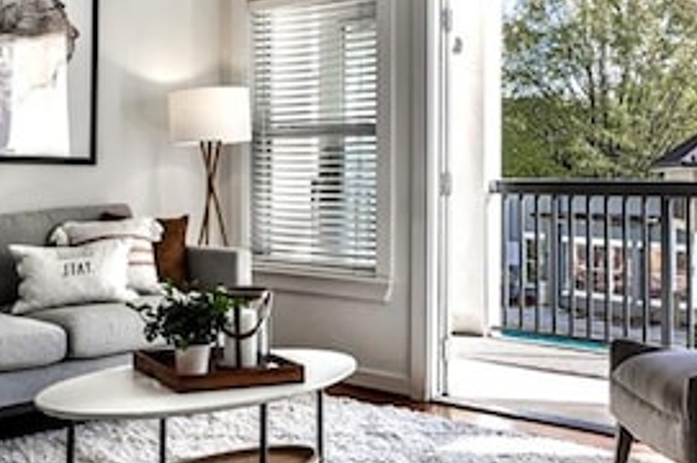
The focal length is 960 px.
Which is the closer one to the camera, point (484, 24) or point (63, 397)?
point (63, 397)

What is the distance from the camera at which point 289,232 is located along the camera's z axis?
535cm

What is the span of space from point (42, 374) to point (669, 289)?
3877 mm

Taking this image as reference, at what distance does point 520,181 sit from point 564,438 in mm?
2811

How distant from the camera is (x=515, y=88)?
9378mm

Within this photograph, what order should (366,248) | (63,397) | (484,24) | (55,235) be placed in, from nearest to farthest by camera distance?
(63,397)
(55,235)
(366,248)
(484,24)

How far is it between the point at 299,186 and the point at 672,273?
233cm

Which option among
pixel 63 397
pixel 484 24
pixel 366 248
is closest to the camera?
pixel 63 397

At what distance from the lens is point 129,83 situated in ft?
16.5

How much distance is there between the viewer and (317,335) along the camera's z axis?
522 centimetres

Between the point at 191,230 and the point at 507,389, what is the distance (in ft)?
6.25

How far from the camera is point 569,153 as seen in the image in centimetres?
925

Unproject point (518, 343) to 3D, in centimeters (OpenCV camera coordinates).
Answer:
(108, 72, 651)

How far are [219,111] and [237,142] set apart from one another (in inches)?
16.1

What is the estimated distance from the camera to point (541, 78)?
9.29 meters

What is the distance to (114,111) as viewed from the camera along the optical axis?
16.3 ft

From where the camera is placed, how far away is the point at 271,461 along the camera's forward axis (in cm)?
318

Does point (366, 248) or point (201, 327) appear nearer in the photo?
point (201, 327)

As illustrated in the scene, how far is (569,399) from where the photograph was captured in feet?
16.3

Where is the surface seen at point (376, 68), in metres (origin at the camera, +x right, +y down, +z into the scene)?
(0.13, -0.83, 4.91)

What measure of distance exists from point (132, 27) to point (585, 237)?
3182 mm

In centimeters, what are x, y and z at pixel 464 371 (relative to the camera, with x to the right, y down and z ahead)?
(63, 79, 563)
